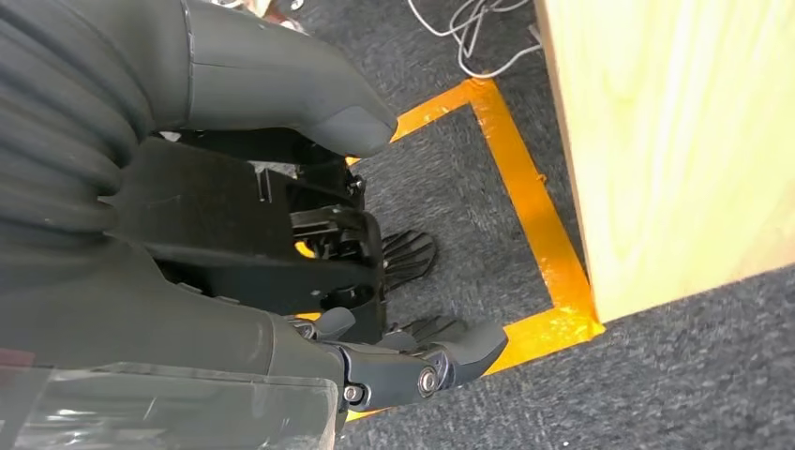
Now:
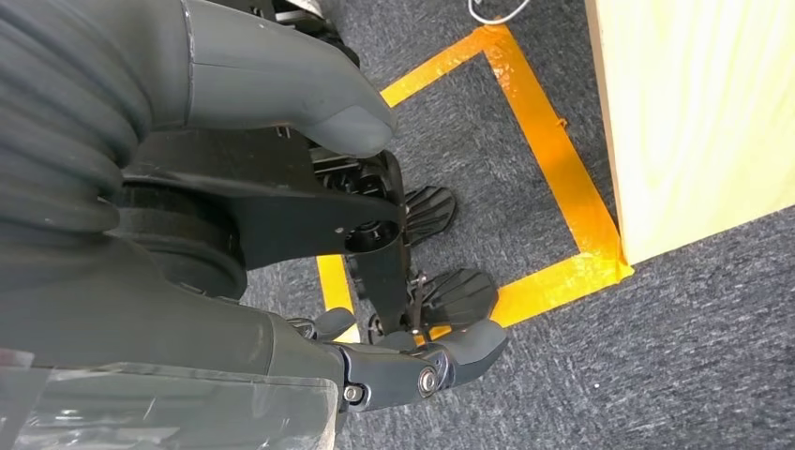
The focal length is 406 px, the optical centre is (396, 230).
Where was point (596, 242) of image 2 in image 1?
[570, 298]
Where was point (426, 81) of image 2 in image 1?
[413, 126]
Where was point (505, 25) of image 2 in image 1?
[492, 80]
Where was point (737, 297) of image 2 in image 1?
[701, 362]
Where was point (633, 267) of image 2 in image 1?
[604, 325]
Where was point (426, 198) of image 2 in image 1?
[407, 242]
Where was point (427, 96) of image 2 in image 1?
[414, 141]
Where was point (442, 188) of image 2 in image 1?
[423, 233]
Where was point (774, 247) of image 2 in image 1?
[736, 314]
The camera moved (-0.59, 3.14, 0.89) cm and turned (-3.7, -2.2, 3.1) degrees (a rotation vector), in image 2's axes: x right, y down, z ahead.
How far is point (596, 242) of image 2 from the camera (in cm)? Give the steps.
Same point in image 1: (570, 298)
Lens distortion: small
Corrected for the turn = (570, 298) rotated by (3.7, 2.2, -3.1) degrees = (590, 262)
Disparity in y = 262 − 242 = 20 px
Pixels from centre = 262 − 230 = 32 px
Depth = (focal length × move down − pixels from centre × move ahead) ÷ disparity = (406 × 3.14 − 32 × 0.89) ÷ 20 = (1274.84 − 28.48) ÷ 20 = 1246.36 ÷ 20 = 62.3 cm
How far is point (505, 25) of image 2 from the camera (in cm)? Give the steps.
Same point in image 1: (492, 80)
Lens distortion: small
Corrected for the turn = (492, 80) rotated by (3.7, 2.2, -3.1) degrees = (502, 42)
Disparity in y = 42 − 25 = 17 px
Pixels from centre = 42 − 230 = -188 px
Depth = (focal length × move down − pixels from centre × move ahead) ÷ disparity = (406 × 3.14 − (-188) × 0.89) ÷ 17 = (1274.84 − (-167.32)) ÷ 17 = 1442.16 ÷ 17 = 84.8 cm
